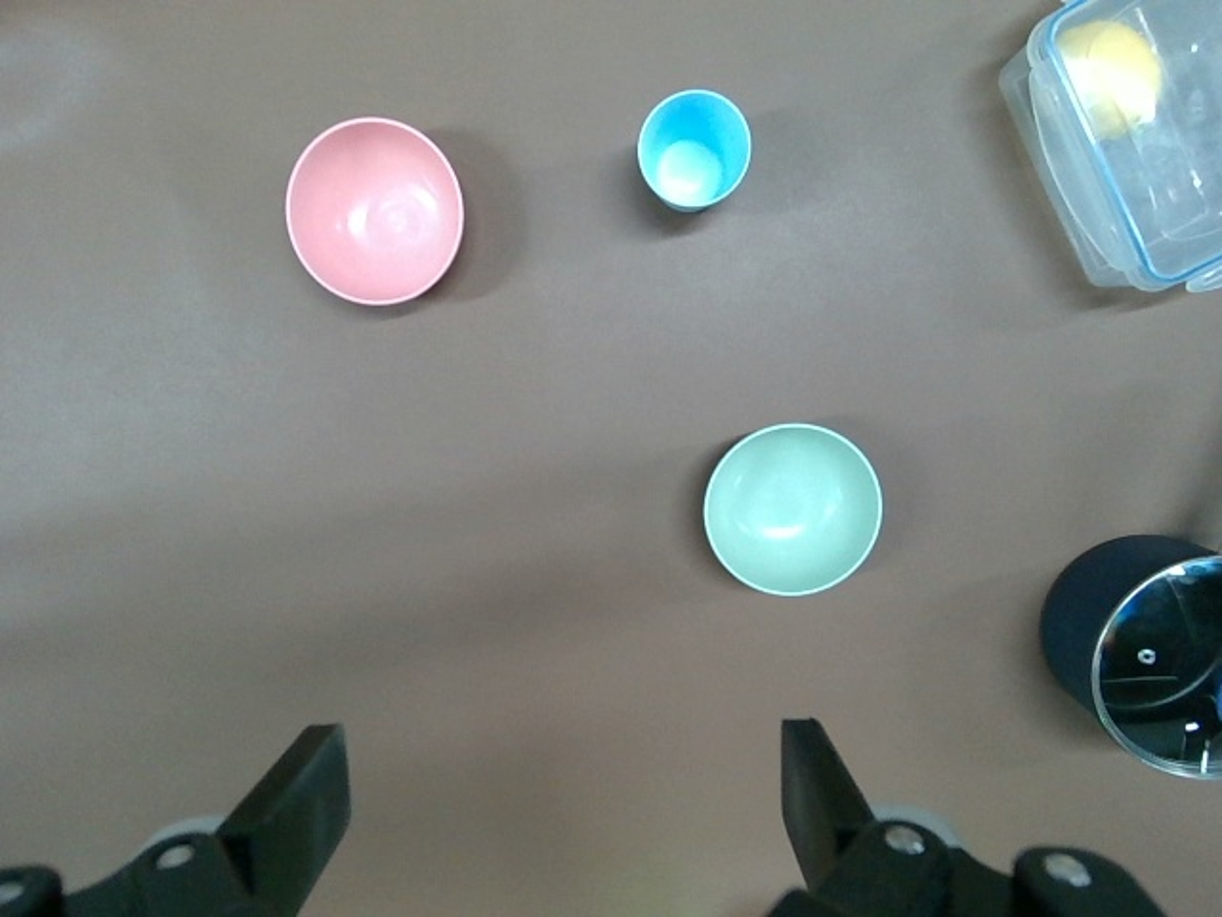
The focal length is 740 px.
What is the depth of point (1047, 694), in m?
0.63
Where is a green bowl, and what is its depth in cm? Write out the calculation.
Pixel: (795, 495)
Endpoints: (705, 510), (881, 510)
Apparent size = 881 - 705 = 176 px
Physical size ≈ 13.8 cm
Depth = focal length · physical size / apparent size = 740 · 13.8 / 176 = 58.0 cm
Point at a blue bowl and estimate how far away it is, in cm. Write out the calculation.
Pixel: (694, 144)
Endpoints: (653, 189), (734, 108)
Apparent size = √((734 - 653)² + (189 - 108)²) = 115 px
Physical size ≈ 8.3 cm
Depth = focal length · physical size / apparent size = 740 · 8.3 / 115 = 53.4 cm
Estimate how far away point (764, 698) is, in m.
0.64
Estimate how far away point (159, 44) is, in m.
0.58
